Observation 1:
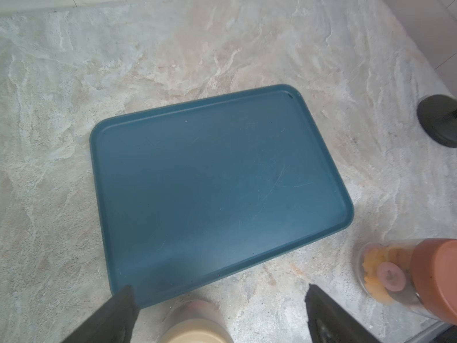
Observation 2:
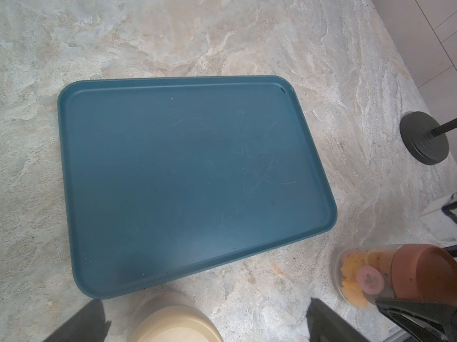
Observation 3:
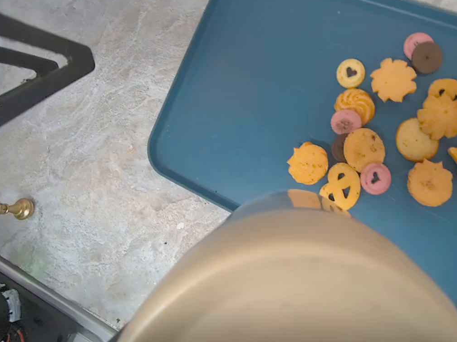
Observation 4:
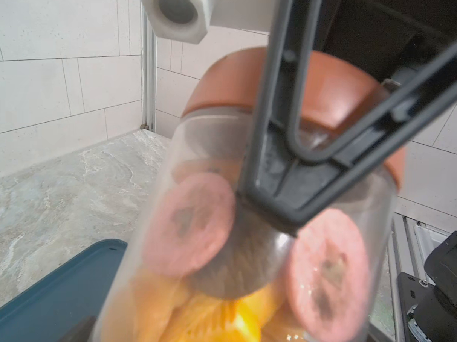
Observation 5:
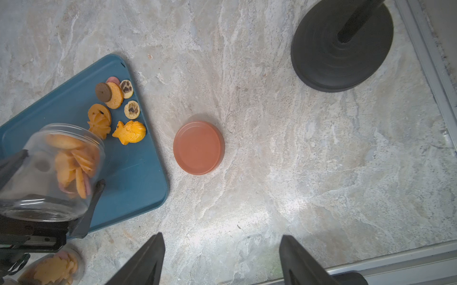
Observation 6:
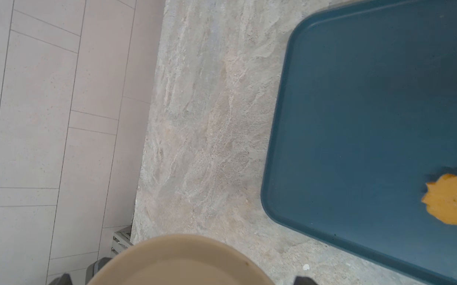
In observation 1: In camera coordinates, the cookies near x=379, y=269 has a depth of 27.1 centimeters.
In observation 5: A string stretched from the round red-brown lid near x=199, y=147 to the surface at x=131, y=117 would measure 13.9 centimeters.
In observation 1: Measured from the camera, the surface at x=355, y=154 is 36.7 centimeters away.
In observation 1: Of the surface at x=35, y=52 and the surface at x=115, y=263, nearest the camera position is the surface at x=115, y=263.
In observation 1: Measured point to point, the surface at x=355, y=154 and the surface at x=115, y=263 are 42.6 centimeters apart.
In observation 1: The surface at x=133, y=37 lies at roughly 37.2 centimeters from the camera.
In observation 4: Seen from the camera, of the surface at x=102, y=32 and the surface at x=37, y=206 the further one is the surface at x=102, y=32.
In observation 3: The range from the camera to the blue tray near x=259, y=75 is 35.6 centimeters.
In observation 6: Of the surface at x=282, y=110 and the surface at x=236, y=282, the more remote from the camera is the surface at x=282, y=110.
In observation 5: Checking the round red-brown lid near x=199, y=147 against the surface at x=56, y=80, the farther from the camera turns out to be the surface at x=56, y=80.
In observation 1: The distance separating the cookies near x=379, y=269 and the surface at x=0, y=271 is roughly 49.6 centimeters.
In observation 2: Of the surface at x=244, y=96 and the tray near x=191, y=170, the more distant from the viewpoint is the surface at x=244, y=96.
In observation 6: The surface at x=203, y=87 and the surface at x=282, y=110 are 18.0 centimeters apart.
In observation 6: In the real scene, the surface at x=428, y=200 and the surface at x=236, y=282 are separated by 26.3 centimeters, point to point.
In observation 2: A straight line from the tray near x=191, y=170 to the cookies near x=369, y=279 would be 27.1 centimeters long.
